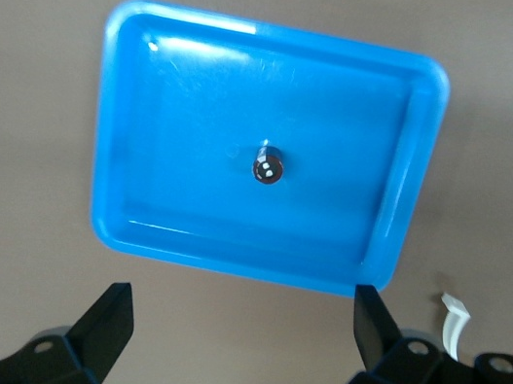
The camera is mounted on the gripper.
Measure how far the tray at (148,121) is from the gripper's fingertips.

28.6 cm

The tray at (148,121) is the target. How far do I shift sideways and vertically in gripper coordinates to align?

11.6 cm left and 8.6 cm up

